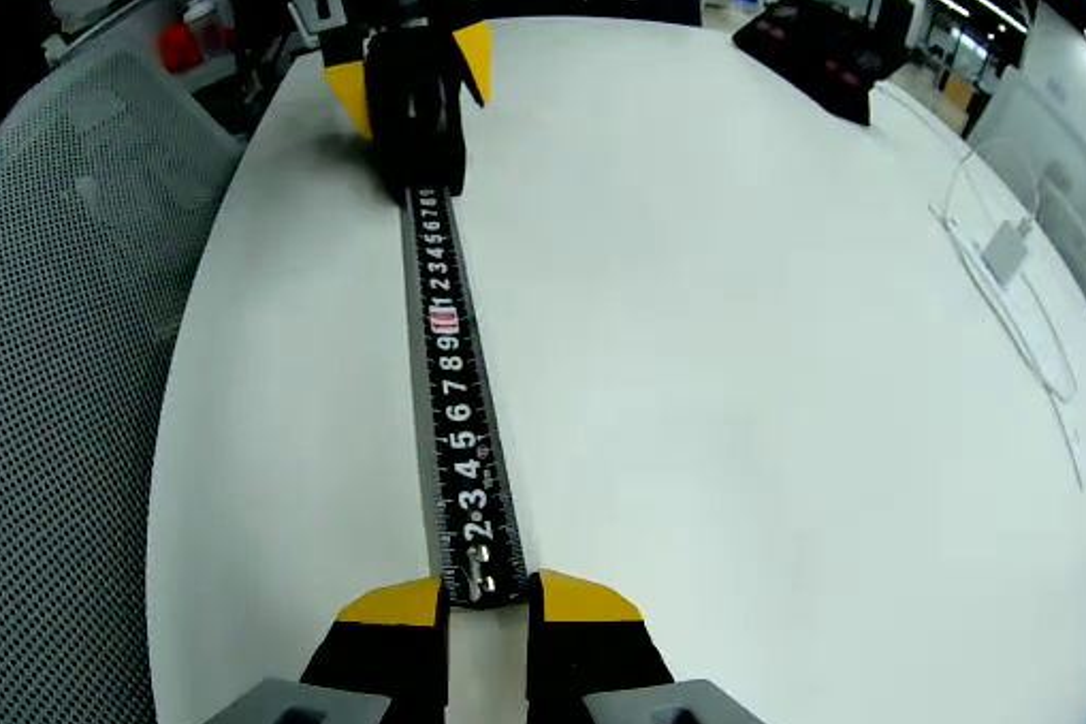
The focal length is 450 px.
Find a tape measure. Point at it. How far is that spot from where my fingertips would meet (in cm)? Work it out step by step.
Where the fingertips would meet: pixel (501, 559), depth ≈ 12.5 cm
Tape measure: pixel (481, 562), depth ≈ 11.8 cm
Forward = object depth - fingertip depth = 11.8 - 12.5 = -0.7 cm
Right of the fingertips ≈ -0.6 cm
Down from the fingertips ≈ -0.3 cm
Total distance = sqrt(forward^2 + right^2 + down^2) = sqrt((-0.7)^2 + (-0.6)^2 + (-0.3)^2) = 1.0 cm
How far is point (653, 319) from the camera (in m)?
0.17
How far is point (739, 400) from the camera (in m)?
0.15
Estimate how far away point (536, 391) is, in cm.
15.8
